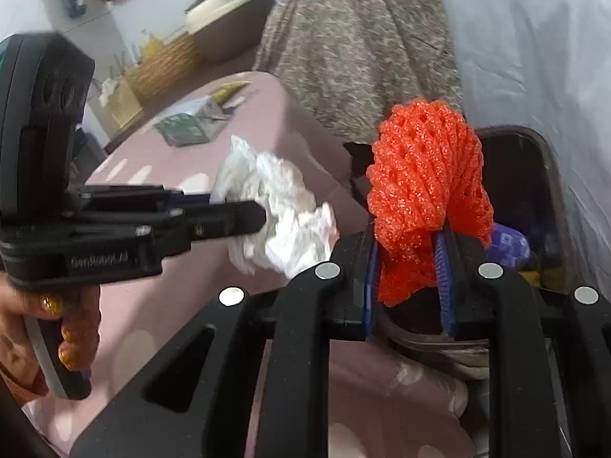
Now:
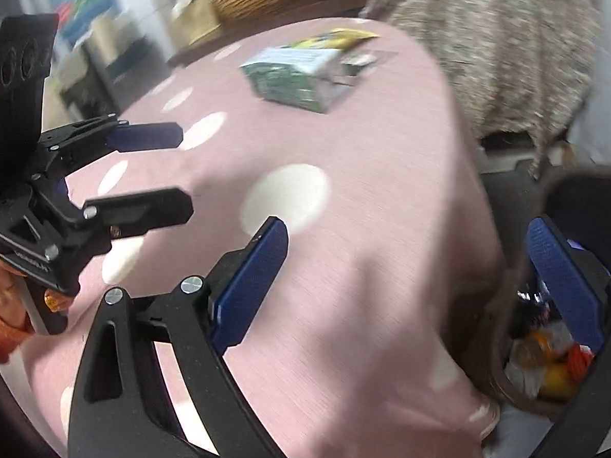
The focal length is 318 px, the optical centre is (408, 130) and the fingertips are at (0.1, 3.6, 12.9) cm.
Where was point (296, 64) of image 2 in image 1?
[185, 111]
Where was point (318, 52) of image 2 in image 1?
[200, 100]
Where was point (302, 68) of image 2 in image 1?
[189, 113]
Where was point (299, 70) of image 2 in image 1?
[187, 114]
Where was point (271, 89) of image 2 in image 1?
[175, 135]
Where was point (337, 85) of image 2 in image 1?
[215, 121]
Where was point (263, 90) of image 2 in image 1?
[172, 140]
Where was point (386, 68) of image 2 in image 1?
[251, 101]
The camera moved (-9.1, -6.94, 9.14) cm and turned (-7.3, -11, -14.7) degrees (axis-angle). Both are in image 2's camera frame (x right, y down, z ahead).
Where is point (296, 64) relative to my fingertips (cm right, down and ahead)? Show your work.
Same point in image 1: (185, 111)
Lens distortion: too large to triangulate
Depth by eye ≈ 26.3 cm
Right of the camera ≈ -9.9 cm
Down from the camera ≈ -5.8 cm
From the fingertips = (right, down, depth) − fingertips = (-9.9, -5.8, 26.3) − (0.1, 3.6, 12.9) = (-10.0, -9.4, 13.4) cm
Is that point where the fingertips would close? no
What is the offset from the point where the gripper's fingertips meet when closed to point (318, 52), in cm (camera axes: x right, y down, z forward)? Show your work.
Same point in image 1: (200, 100)
Lens distortion: too large to triangulate
Depth by eye ≈ 27.5 cm
Right of the camera ≈ -8.2 cm
Down from the camera ≈ -7.1 cm
From the fingertips = (right, down, depth) − fingertips = (-8.2, -7.1, 27.5) − (0.1, 3.6, 12.9) = (-8.3, -10.7, 14.6) cm
Is that point where the fingertips would close? no
